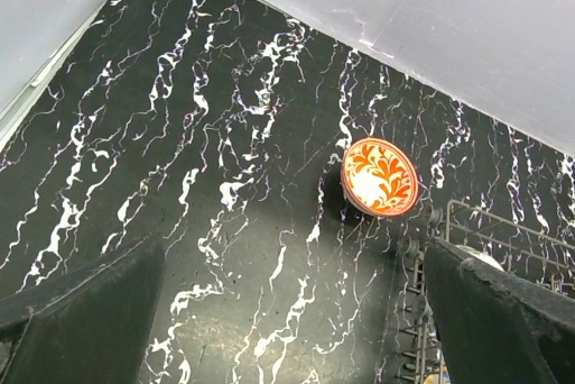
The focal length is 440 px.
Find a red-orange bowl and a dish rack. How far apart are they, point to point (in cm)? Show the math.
Red-orange bowl: pixel (379, 179), depth ≈ 64.0 cm
Dish rack: pixel (531, 255), depth ≈ 71.6 cm
Difference across the image ≈ 29.3 cm
Depth difference = 71.6 − 64.0 = 7.6 cm
Total distance = √(difference across the image² + depth difference²) = √(29.3² + 7.6²) = 30.3 cm
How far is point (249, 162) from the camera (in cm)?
59.8
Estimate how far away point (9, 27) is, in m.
0.472
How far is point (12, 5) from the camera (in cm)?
46.2
